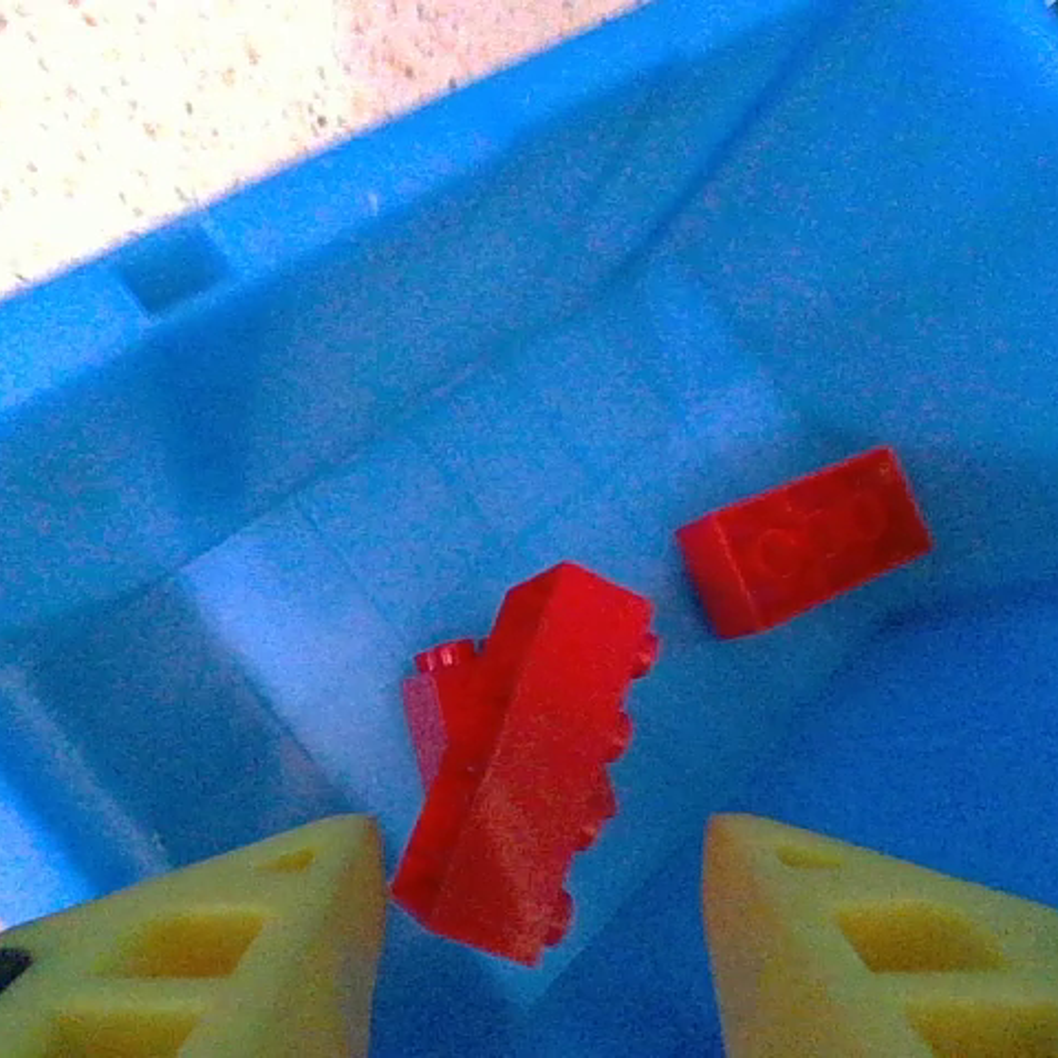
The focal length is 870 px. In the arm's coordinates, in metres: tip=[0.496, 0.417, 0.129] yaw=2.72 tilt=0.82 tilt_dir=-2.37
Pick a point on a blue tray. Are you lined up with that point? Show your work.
Blue tray: at (157, 516)
Where the gripper would land if it went straight down: (422, 836)
Gap right in the picture ≈ -0.046 m
Gap up in the picture ≈ 0.053 m
Picture right, in the arm's axes = (cos(yaw), sin(yaw)) = (cos(2.72), sin(2.72)) = (-0.912, 0.409)
Picture up, in the arm's axes = (-sin(yaw), cos(yaw)) = (-0.409, -0.912)
Move = gap right × picture right + gap up × picture up = -0.046 × (-0.912, 0.409) + 0.053 × (-0.409, -0.912) = (0.020, -0.067) m
Goal = tip + move = (0.496, 0.417) + (0.020, -0.067) = (0.516, 0.350) m
Distance to move = √(0.020² + (-0.067)²) = 0.070 m
Lined up (within 0.02 m)? 0.070 ≥ 0.02, so no
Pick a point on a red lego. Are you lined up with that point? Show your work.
Red lego: at (779, 552)
Where the gripper would land if it went straight down: (422, 836)
Gap right in the picture ≈ 0.099 m
Gap up in the picture ≈ 0.065 m
Picture right, in the arm's axes = (cos(yaw), sin(yaw)) = (cos(2.72), sin(2.72)) = (-0.912, 0.409)
Picture up, in the arm's axes = (-sin(yaw), cos(yaw)) = (-0.409, -0.912)
Move = gap right × picture right + gap up × picture up = 0.099 × (-0.912, 0.409) + 0.065 × (-0.409, -0.912) = (-0.117, -0.019) m
Goal = tip + move = (0.496, 0.417) + (-0.117, -0.019) = (0.379, 0.398) m
Distance to move = √((-0.117)² + (-0.019)²) = 0.119 m
Lined up (within 0.02 m)? 0.119 ≥ 0.02, so no
